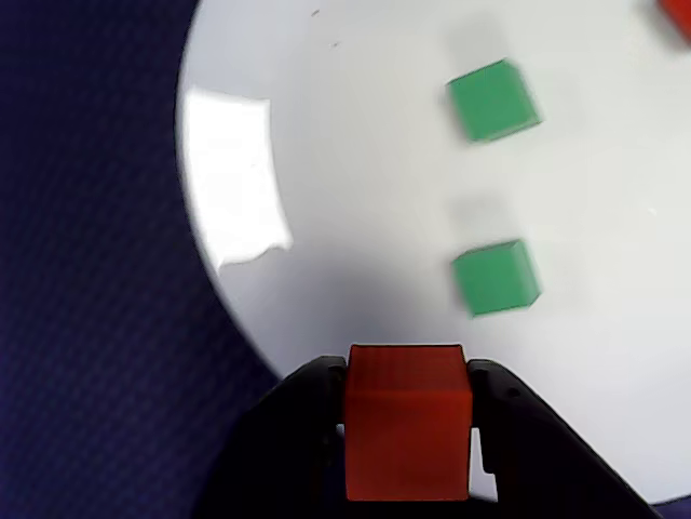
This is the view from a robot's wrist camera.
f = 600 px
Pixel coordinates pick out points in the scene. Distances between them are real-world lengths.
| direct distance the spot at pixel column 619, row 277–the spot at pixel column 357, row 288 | 10.5 centimeters. |
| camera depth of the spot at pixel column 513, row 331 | 22.1 centimeters. |
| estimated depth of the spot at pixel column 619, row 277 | 20.3 centimeters. |
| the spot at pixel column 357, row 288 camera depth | 24.4 centimeters. |
